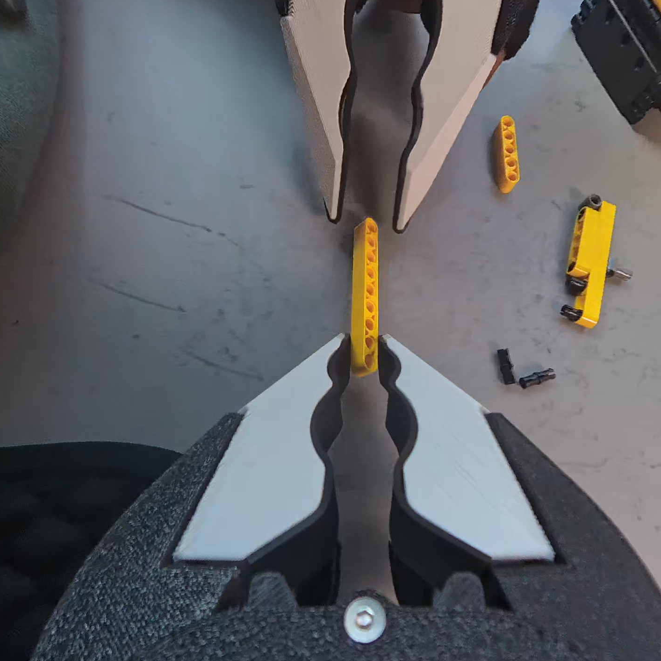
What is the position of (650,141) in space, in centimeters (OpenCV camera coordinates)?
(18.8, -10.8, 21.5)

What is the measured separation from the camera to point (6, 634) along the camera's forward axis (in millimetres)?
102

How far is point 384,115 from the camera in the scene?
0.20 m

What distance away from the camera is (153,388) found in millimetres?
147

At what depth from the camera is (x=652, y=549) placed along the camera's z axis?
13.7cm

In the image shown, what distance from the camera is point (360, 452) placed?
144 mm

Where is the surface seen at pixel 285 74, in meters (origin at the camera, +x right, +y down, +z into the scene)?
(-0.019, -0.121, 0.203)

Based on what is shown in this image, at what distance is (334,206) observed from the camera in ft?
0.54

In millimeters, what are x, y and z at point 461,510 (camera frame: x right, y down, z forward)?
(25, 34, 65)

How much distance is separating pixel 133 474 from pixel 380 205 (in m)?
0.15

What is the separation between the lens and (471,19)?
131mm

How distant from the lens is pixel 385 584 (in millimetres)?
128

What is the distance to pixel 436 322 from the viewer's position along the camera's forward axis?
16.6 cm

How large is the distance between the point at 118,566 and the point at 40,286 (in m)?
0.13

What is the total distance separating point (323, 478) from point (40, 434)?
0.12 meters

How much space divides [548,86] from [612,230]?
97 millimetres
